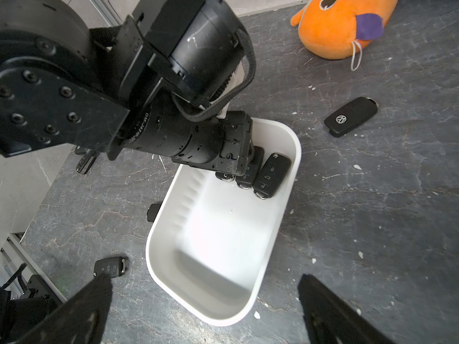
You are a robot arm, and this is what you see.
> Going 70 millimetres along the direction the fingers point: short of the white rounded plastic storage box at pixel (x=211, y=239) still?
yes
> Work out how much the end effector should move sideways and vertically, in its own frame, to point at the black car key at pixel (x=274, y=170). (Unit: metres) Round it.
right by 0.10 metres, down by 0.04 metres
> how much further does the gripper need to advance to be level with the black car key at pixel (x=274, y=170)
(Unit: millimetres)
195 millimetres
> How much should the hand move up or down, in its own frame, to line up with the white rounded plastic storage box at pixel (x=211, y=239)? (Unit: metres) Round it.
down by 0.14 metres
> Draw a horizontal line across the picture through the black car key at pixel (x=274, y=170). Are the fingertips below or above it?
below
